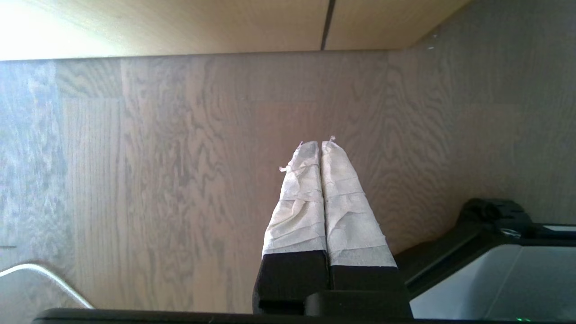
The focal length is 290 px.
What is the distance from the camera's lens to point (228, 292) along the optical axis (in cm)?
60.9

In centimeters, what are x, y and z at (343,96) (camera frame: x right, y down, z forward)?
(10.2, -13.0, 54.7)

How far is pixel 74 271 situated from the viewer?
2.033ft

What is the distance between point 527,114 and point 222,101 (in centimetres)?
56.6

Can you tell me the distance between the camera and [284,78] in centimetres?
54.6

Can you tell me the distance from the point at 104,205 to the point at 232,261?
0.286m

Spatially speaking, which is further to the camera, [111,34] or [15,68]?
[15,68]

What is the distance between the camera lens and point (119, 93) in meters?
0.562

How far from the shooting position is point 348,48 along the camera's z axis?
50.4 centimetres

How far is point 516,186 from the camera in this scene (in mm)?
556

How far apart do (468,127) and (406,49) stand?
0.610ft

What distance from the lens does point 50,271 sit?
623mm

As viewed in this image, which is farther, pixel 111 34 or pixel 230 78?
pixel 230 78

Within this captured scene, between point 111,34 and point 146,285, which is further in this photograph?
point 146,285

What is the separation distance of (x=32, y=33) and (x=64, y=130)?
226mm

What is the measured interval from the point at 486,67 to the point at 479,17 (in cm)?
8.8

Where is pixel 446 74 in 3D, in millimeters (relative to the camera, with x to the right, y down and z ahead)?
(288, -168, 534)

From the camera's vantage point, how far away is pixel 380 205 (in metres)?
0.572

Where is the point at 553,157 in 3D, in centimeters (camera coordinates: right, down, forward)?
(49.6, -1.7, 54.6)

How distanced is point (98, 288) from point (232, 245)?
31.2 centimetres

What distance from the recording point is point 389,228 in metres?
0.579
